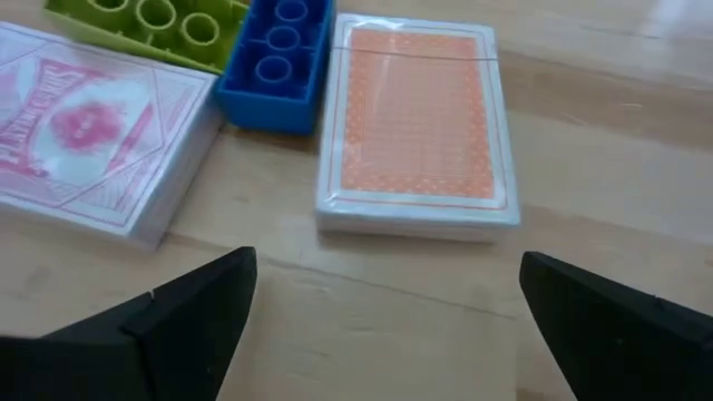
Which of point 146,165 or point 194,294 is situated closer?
point 194,294

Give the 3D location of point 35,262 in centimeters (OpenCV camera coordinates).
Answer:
(-10.9, 2.0, 12.2)

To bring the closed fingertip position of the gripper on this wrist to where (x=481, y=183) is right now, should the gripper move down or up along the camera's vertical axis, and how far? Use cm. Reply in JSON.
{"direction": "up", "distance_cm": 2.5}

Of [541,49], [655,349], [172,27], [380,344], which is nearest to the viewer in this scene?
[655,349]

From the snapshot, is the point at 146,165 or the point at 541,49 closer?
the point at 146,165

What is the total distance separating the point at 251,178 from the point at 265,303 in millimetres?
47

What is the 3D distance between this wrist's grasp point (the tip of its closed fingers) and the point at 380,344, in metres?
0.029

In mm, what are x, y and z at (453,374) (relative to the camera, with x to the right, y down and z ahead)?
(31, 54, 114)

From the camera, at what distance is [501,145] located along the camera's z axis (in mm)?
130

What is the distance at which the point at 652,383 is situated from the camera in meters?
0.066

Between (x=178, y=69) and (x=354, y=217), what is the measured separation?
0.087 m

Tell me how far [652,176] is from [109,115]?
0.209 metres

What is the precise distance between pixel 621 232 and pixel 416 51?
0.105 m

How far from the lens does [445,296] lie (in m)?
0.124

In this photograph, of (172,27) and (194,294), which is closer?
(194,294)

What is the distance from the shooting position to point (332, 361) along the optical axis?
114 mm

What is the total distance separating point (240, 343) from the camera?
11.5cm

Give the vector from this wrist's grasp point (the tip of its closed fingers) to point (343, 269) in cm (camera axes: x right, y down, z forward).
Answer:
(-1.5, 0.5, 1.7)

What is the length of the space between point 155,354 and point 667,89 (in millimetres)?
223

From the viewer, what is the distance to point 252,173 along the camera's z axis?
14.0cm

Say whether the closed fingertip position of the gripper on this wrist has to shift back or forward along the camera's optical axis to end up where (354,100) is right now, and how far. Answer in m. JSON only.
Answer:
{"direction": "forward", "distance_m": 0.025}

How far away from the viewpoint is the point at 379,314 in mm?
121

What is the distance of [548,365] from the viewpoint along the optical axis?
4.59 inches

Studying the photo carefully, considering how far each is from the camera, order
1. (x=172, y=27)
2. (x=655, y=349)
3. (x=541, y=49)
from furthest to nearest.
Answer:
(x=541, y=49) → (x=172, y=27) → (x=655, y=349)

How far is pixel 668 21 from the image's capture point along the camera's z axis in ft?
0.616

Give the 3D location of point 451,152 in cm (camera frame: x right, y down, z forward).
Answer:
(3.3, -1.7, 12.7)

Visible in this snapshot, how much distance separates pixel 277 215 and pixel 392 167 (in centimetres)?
4.5
